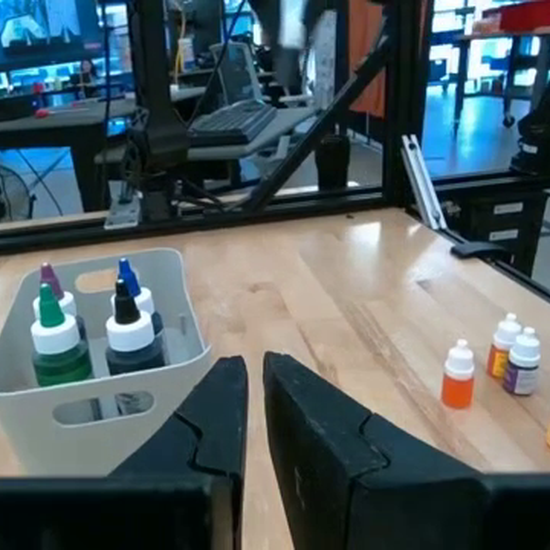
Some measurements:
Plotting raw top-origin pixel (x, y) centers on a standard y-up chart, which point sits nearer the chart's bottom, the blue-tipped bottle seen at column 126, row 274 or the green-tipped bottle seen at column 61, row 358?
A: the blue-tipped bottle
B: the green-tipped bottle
A
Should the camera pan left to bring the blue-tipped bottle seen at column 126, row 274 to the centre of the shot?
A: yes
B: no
A
